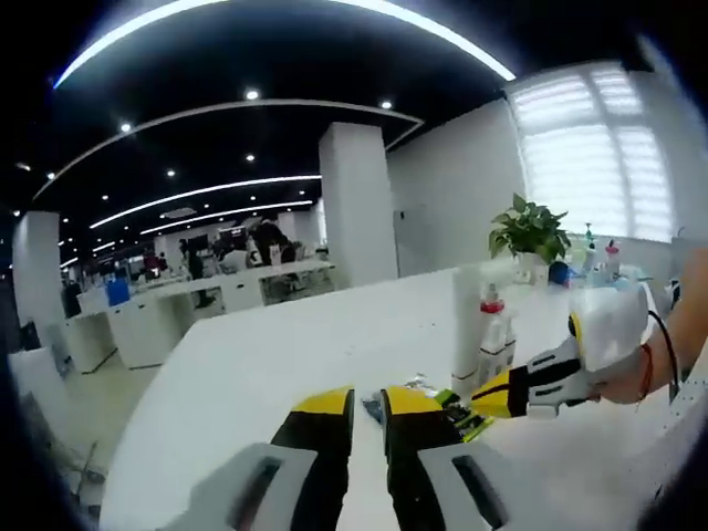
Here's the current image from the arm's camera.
Input: Can you tell if the red-capped bottle seen at [493, 330] is closer to the camera than the potted plant seen at [529, 232]?
Options: Yes | No
Output: Yes
Input: What's the distance from my viewpoint to the spot at [435, 251]?
Options: 260.0 in | 119.7 in
Output: 119.7 in
Input: camera to the spot at [237, 323] distance pls
Options: 28.2 in | 17.7 in
Output: 28.2 in
Input: Can you tell how far the spot at [462, 384] is from the camera?
Options: 11.4 in | 8.0 in | 16.3 in
Output: 11.4 in
Input: What's nearer the camera in this picture, the spot at [354, 264] or the spot at [419, 306]?
Options: the spot at [419, 306] | the spot at [354, 264]
Output: the spot at [419, 306]
